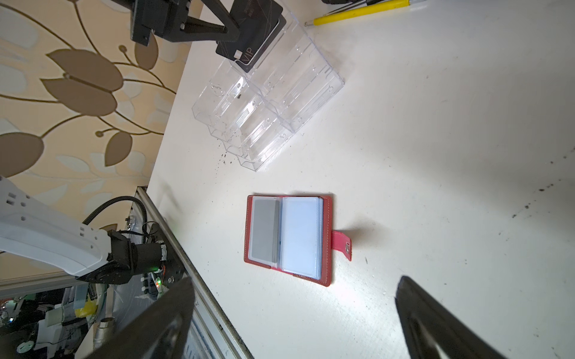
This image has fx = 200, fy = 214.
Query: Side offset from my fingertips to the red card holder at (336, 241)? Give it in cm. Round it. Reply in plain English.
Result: With respect to the gripper tips, the lateral displacement of the red card holder at (336, 241) is 5 cm right.
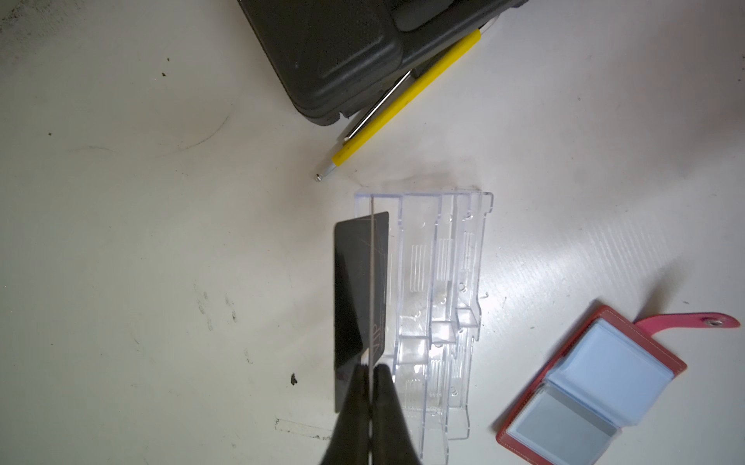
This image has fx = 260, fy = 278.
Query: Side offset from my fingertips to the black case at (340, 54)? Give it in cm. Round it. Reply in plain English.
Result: With respect to the gripper tips, the lateral displacement of the black case at (340, 54) is 2 cm left.
